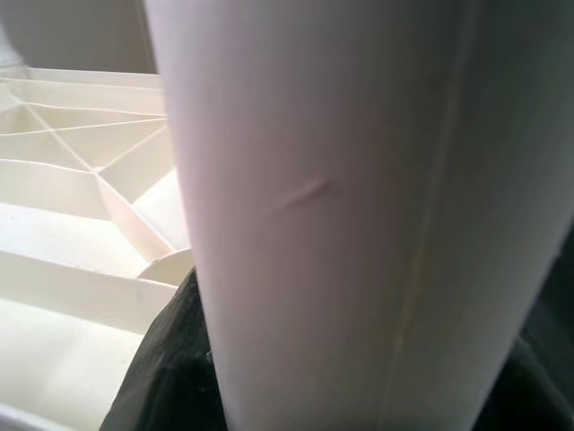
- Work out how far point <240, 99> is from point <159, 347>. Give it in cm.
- about 4.2cm
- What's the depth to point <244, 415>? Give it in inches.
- about 2.5in
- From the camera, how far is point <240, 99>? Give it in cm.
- about 4.6cm
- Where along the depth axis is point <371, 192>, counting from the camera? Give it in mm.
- about 45mm
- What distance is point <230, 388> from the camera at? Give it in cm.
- about 6.2cm
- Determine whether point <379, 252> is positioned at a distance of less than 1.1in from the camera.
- no
